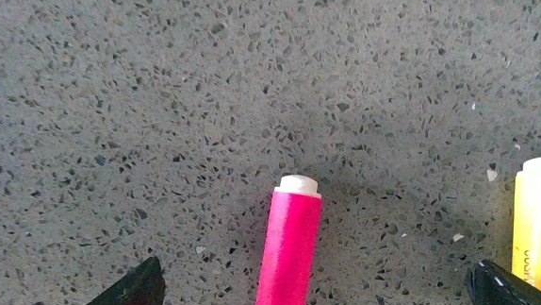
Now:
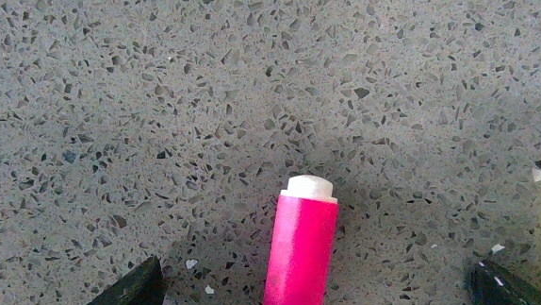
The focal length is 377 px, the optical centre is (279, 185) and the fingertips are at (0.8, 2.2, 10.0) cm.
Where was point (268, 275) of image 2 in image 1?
[263, 259]
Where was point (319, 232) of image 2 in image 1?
[305, 222]
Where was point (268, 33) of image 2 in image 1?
[265, 58]
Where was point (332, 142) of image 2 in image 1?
[318, 148]
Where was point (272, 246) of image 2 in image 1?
[267, 234]
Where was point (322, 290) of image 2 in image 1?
[309, 273]
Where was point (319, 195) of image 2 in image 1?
[305, 191]
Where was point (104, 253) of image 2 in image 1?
[128, 240]
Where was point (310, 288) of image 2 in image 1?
[298, 271]
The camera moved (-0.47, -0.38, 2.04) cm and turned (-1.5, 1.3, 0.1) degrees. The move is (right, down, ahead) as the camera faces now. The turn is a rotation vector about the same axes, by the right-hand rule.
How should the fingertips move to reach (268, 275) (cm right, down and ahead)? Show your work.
Match in image 1: (263, 259)
Lens distortion: small
Without the rotation = (263, 259) rotated by (1.5, -1.3, -0.1) degrees = (255, 249)
Disparity in y = 249 − 275 = -26 px
Pixels from centre = 249 − 185 = 64 px
Depth = (focal length × move down − pixels from centre × move ahead) ÷ disparity = (377 × (-0.38) − 64 × 2.04) ÷ (-26) = (-143.26 − 130.56) ÷ (-26) = -273.82 ÷ (-26) = 10.5 cm
Right of the camera = (x − centre x) × depth ÷ focal length = (268 − 279) × 10.5 ÷ 377 = -0.3 cm
Down from the camera = (y − centre y) × depth ÷ focal length = (275 − 185) × 10.5 ÷ 377 = 2.5 cm
From the fingertips = (right, down, depth) − fingertips = (-0.3, 2.5, 10.5) − (0.8, 2.2, 10.0) = (-1.1, 0.3, 0.5) cm
Between the fingers? yes
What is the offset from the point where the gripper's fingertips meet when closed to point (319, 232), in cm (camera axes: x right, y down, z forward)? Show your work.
Match in image 1: (305, 222)
Lens distortion: small
Without the rotation = (305, 222) rotated by (1.5, -1.3, -0.1) degrees = (296, 212)
Disparity in x = 296 − 319 = -23 px
Pixels from centre = 296 − 279 = 17 px
Depth = (focal length × move right − pixels from centre × move ahead) ÷ disparity = (377 × (-0.47) − 17 × 2.04) ÷ (-23) = (-177.19 − 34.68) ÷ (-23) = -211.87 ÷ (-23) = 9.2 cm
Right of the camera = (x − centre x) × depth ÷ focal length = (319 − 279) × 9.2 ÷ 377 = 1.0 cm
Down from the camera = (y − centre y) × depth ÷ focal length = (232 − 185) × 9.2 ÷ 377 = 1.1 cm
From the fingertips = (right, down, depth) − fingertips = (1.0, 1.1, 9.2) − (0.8, 2.2, 10.0) = (0.2, -1.1, -0.8) cm
Between the fingers? maybe
